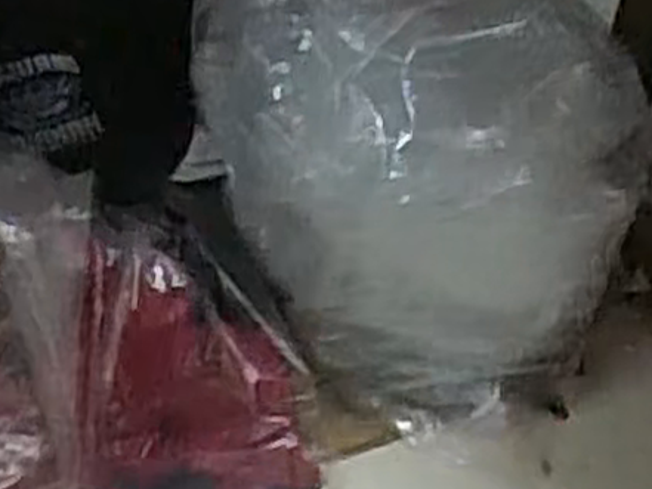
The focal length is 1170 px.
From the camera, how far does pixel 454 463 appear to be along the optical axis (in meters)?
0.708

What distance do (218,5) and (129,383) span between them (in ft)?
0.880

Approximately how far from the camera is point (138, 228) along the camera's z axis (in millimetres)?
686

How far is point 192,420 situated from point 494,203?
20.5 centimetres

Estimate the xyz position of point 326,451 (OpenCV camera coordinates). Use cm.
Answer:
(0.0, 12.2, 68.8)

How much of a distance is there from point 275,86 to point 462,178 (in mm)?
110

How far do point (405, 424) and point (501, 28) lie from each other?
0.253 m

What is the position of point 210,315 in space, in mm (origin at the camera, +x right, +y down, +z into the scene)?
(-66, 40, 665)

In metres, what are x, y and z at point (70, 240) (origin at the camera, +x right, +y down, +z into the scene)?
(-0.133, -0.002, 0.603)

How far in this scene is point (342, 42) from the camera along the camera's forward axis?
1.986 ft

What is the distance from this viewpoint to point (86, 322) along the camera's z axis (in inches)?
24.12

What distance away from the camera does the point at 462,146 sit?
605 mm

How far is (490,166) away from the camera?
0.611 metres

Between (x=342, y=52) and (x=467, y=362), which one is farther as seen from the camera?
(x=467, y=362)

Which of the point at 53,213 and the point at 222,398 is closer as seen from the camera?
the point at 53,213

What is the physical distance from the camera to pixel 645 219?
0.928 meters

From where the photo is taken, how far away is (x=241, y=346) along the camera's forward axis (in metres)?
0.674

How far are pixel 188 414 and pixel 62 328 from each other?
0.092 m

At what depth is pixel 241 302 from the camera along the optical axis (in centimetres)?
69.8

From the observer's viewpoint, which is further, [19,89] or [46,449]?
[19,89]

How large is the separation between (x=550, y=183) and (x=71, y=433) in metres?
0.283
